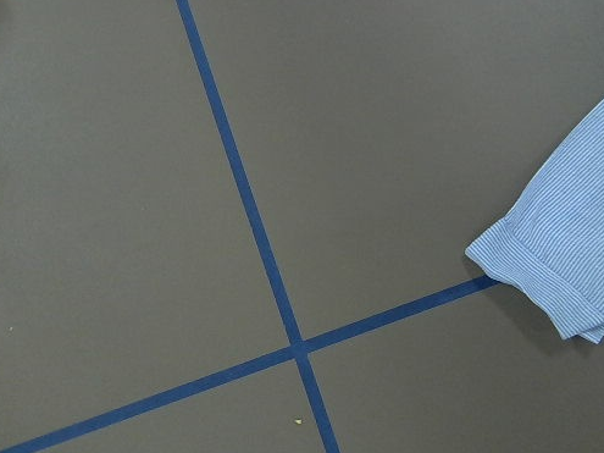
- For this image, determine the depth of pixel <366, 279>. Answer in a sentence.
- The range from the camera to pixel <366, 279> is 44.5 cm.
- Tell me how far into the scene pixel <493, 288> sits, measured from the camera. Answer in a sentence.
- The depth of pixel <493, 288> is 43.3 cm.
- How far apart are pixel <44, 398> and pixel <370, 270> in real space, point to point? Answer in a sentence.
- The real-world distance between pixel <44, 398> and pixel <370, 270> is approximately 27.6 cm.
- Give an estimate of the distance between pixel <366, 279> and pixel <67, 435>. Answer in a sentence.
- The Euclidean distance from pixel <366, 279> to pixel <67, 435> measures 26.2 cm.
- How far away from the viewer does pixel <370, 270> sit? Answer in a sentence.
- The distance from the camera to pixel <370, 270> is 44.5 cm.
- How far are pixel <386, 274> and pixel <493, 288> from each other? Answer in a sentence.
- Taking depth into account, pixel <386, 274> and pixel <493, 288> are 8.2 cm apart.
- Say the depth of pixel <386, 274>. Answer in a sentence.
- In camera coordinates, pixel <386, 274> has a depth of 44.4 cm.
